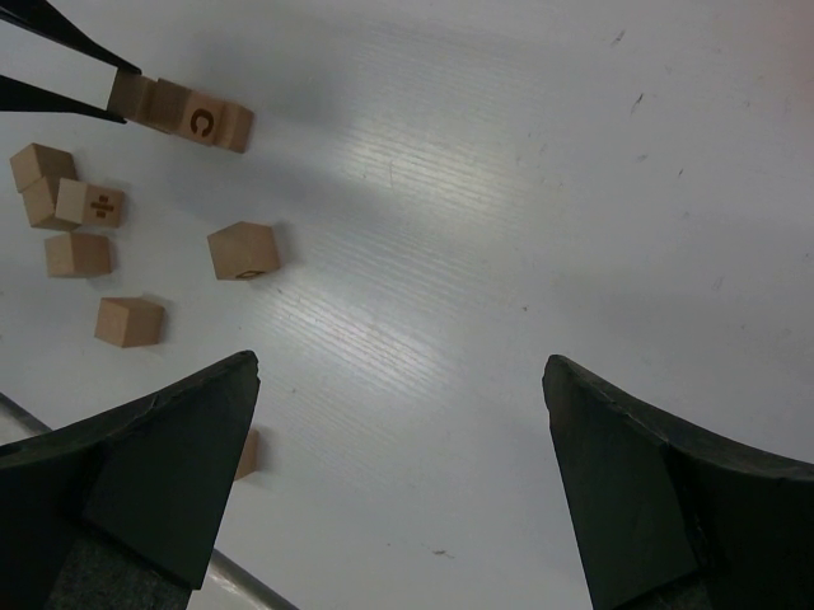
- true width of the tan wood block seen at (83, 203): 2.9 cm
